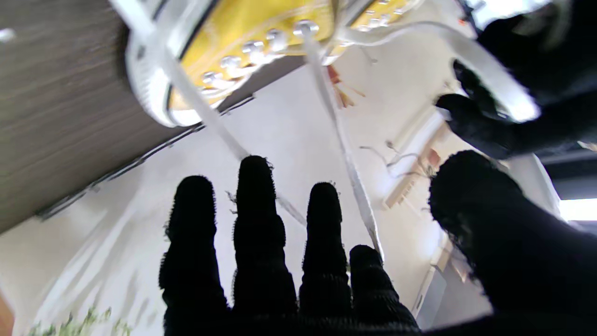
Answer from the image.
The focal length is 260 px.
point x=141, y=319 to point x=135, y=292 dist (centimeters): 3
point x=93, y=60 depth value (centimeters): 15
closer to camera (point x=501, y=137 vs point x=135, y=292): point x=501, y=137
